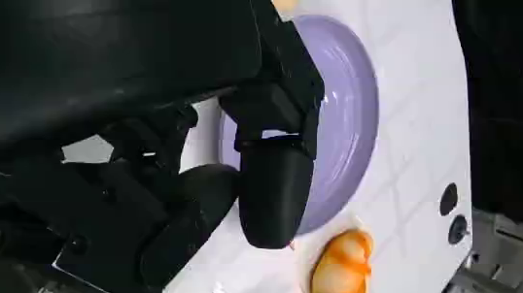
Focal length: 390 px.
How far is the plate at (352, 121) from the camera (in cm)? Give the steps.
True size ~ 18.6 cm
Edges: (334, 20), (339, 211)
Apparent size = sqrt((339 - 334)**2 + (211 - 20)**2) = 191 px
Depth = focal length * true size / apparent size = 390 * 18.6 / 191 = 38.0 cm
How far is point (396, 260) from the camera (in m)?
0.557
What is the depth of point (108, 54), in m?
0.061
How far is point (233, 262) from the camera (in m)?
0.349
